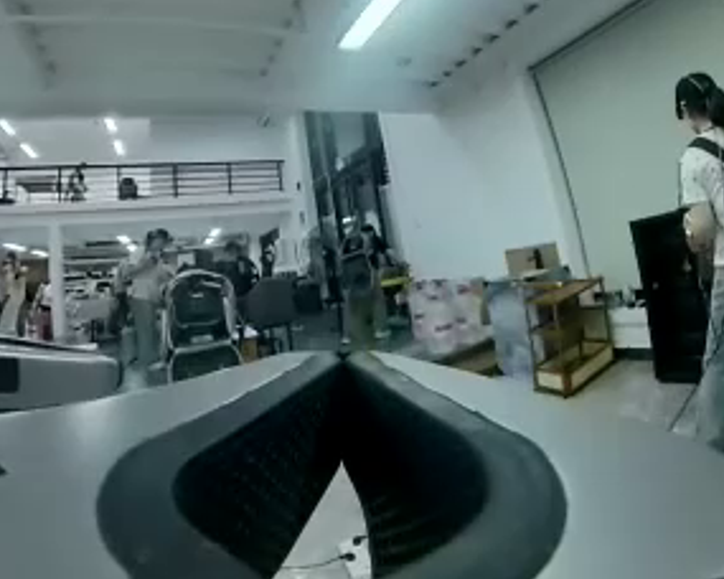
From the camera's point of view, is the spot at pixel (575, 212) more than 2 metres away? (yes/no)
Yes
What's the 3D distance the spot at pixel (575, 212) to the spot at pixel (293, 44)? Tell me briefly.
About 2.81 metres.
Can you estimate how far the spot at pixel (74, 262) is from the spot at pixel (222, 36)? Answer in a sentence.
It's about 4.37 metres.
